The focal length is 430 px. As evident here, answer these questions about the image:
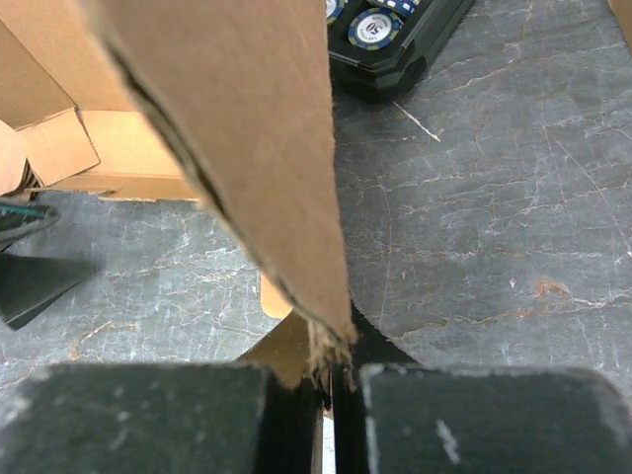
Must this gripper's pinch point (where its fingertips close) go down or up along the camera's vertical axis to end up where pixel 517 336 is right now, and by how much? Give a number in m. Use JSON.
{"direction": "down", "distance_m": 0.046}

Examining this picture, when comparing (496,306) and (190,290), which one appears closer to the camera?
(496,306)

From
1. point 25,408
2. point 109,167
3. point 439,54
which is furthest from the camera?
point 439,54

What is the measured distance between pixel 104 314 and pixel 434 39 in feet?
1.19

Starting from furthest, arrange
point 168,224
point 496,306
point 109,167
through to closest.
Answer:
1. point 168,224
2. point 109,167
3. point 496,306

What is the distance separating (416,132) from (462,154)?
42 millimetres

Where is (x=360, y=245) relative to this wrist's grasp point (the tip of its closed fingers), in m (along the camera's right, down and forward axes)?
(0.030, -0.011, 0.175)

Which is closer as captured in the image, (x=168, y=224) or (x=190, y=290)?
(x=190, y=290)

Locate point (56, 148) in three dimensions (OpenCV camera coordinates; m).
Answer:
(-0.195, -0.067, 0.328)

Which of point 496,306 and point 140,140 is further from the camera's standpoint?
point 140,140

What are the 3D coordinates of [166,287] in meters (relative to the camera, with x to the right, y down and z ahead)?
(-0.128, 0.044, 0.372)

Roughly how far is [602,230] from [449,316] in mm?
114

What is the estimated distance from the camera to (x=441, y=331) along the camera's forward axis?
0.931ft

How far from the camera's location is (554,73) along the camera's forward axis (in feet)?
1.04

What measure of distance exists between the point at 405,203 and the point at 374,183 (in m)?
0.03

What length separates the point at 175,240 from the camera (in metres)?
0.39

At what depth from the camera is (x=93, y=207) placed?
1.425 ft

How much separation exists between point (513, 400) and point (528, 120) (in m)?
0.33

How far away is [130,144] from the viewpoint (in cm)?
32.6

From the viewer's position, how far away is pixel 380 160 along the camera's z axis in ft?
1.12

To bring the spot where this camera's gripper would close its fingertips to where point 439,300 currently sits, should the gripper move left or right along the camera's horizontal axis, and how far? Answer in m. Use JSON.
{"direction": "right", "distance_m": 0.081}

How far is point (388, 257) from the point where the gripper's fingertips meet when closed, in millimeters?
171

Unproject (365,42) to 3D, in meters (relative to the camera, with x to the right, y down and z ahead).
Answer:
(0.038, -0.146, 0.319)

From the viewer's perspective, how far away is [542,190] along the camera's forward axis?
29.1cm

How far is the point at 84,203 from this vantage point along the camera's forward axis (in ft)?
1.45

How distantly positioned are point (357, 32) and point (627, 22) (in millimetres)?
193

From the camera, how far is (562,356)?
0.26 meters
